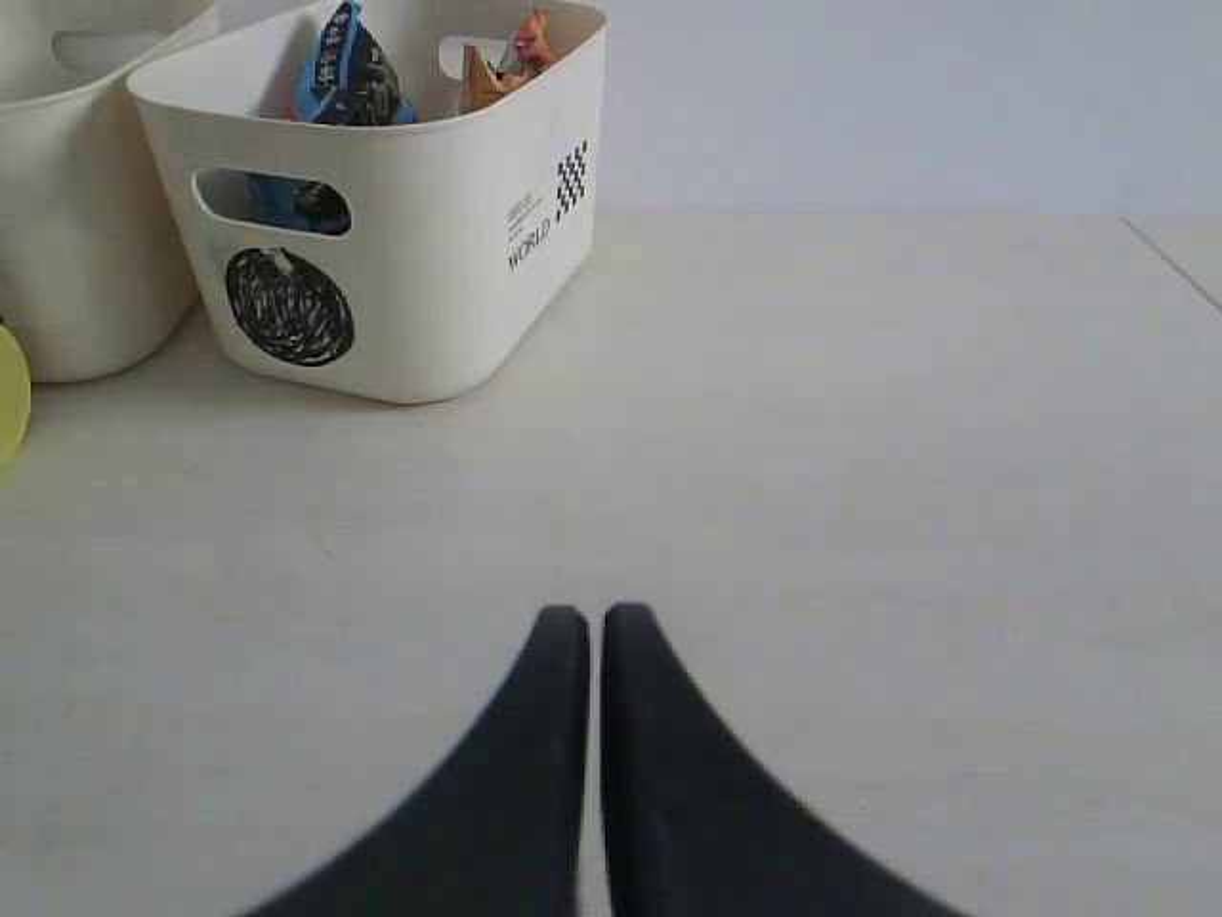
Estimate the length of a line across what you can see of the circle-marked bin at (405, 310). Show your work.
Physical size ~ 23.0 cm
Opposite edges: (170, 201), (592, 201)
Size in pixels = 592 - 170 = 422 px
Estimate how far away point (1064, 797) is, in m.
0.297
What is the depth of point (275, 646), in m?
0.345
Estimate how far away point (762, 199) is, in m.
0.661
